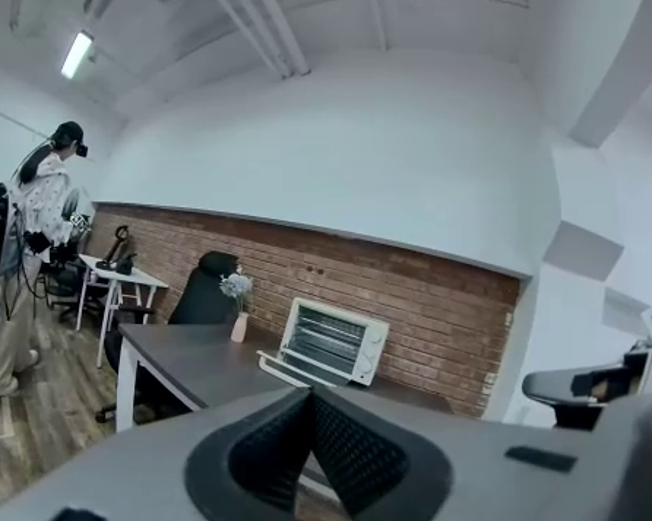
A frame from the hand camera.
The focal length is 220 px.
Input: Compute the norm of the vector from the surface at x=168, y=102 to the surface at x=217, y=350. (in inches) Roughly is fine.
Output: 144 in.
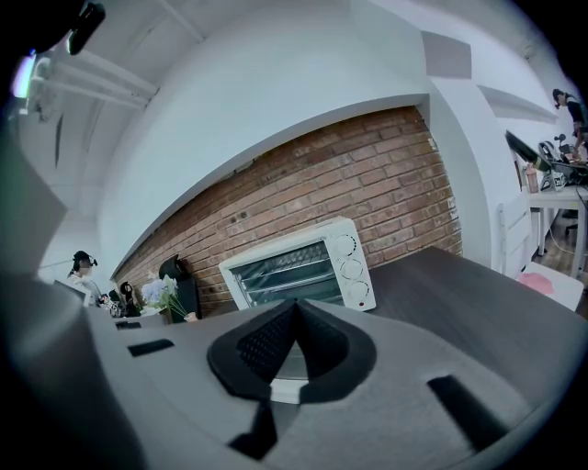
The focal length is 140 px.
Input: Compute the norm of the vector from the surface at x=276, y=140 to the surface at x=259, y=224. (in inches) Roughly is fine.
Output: 16 in.
